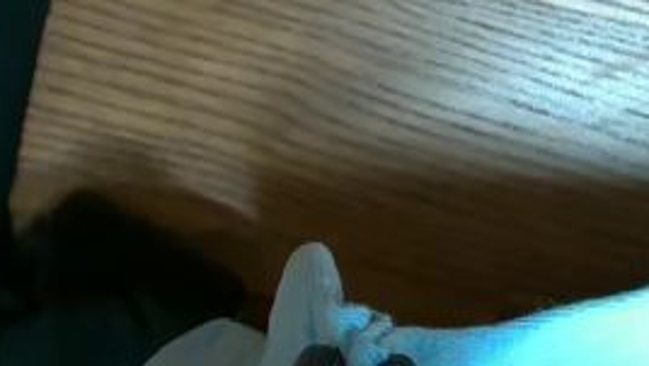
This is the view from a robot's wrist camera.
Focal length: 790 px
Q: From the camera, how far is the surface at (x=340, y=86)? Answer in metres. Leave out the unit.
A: 0.225
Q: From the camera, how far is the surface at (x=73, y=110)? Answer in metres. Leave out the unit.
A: 0.232
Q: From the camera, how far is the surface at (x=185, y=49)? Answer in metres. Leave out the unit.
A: 0.226
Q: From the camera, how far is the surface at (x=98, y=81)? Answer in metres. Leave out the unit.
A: 0.230
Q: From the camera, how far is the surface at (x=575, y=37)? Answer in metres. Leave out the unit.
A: 0.218
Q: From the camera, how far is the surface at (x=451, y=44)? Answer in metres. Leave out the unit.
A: 0.221
